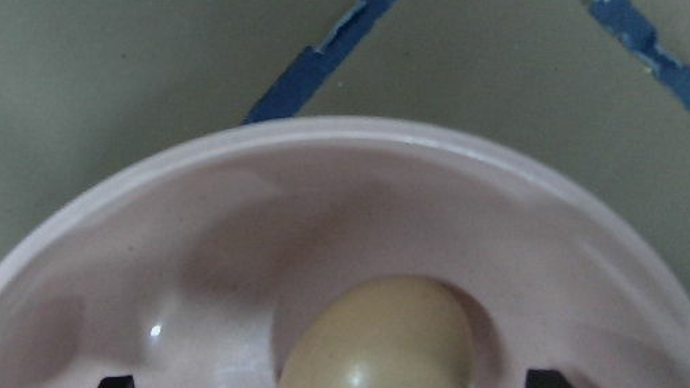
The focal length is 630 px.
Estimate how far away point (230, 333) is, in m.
0.174
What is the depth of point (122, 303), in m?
0.159
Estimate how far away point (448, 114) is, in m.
0.175
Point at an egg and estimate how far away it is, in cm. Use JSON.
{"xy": [375, 383], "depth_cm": 14.9}
